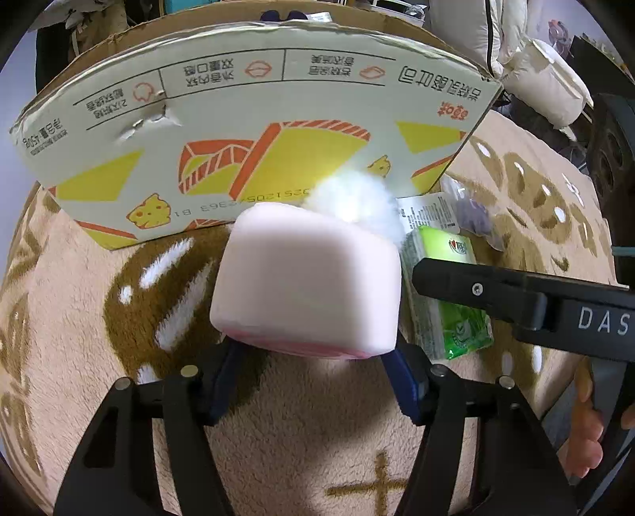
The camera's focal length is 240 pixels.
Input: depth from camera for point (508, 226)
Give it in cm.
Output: 18.7cm.
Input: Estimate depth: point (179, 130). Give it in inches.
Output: 2.9in.
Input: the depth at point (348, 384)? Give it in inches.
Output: 4.6in.
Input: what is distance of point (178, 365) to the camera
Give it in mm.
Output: 107mm.
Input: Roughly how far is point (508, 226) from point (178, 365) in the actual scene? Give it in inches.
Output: 11.5in.
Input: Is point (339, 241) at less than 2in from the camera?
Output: No.
